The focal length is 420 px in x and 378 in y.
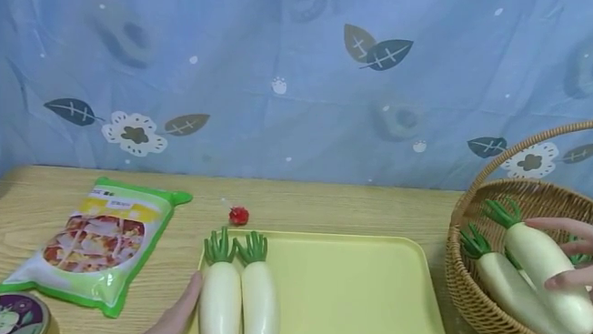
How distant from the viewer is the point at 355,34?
0.52 m

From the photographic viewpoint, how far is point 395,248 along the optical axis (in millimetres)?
588

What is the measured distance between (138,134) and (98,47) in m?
0.14

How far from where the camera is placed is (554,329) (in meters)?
0.39

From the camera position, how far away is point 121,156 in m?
0.69

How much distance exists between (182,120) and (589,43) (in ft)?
1.86

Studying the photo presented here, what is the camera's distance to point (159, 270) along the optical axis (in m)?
0.56

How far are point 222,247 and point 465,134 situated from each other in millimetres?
401

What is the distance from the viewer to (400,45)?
1.707 feet

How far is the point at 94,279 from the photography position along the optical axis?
20.15 inches

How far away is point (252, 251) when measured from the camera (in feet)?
1.81

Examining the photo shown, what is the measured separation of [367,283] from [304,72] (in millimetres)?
319

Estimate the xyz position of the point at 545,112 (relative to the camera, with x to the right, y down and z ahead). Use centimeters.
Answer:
(36.8, -8.9, 59.8)

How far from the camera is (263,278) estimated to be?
506 mm

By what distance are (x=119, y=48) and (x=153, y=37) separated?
1.89 inches

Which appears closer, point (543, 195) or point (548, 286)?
point (548, 286)

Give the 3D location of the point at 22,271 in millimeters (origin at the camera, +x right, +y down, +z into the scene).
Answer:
(-314, 134, 518)

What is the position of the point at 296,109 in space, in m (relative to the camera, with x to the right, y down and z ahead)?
(0.001, -0.091, 0.608)

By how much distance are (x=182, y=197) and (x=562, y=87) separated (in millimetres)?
573
